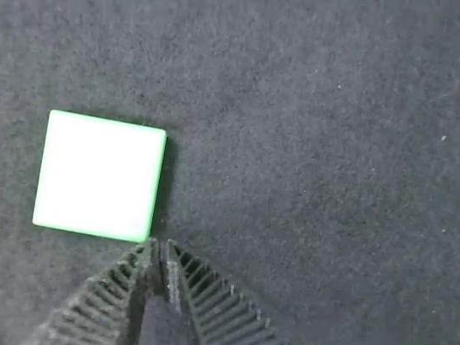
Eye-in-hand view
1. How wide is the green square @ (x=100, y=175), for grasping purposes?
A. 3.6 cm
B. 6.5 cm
A. 3.6 cm
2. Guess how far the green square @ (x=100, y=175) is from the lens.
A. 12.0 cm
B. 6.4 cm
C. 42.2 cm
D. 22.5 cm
A. 12.0 cm
